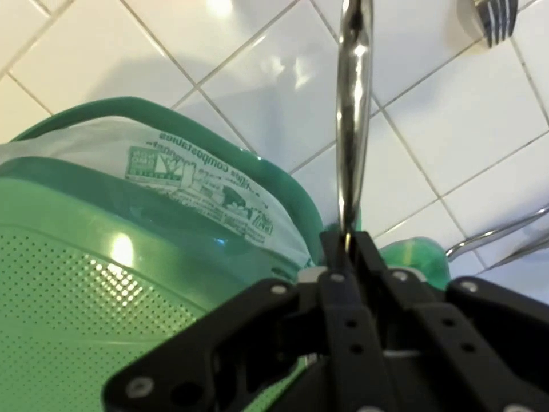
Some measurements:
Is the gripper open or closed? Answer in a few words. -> Closed on something.
The spot at pixel (68, 104) closer than 20 cm to the lens? (Y/N) -> N
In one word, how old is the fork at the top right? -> Unknown
Relative to the camera, is the point at (354, 103) nearer than the spot at pixel (365, 342)? (Y/N) -> N
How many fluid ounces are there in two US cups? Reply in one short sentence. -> Two US cups hold 16 fluid ounces.
From this vantage point, how far off is the spot at pixel (445, 280)? -> roughly 44.4 cm
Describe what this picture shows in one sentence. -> A black gripper holds a shiny metal utensil by a green lined container on a white tiled surface.
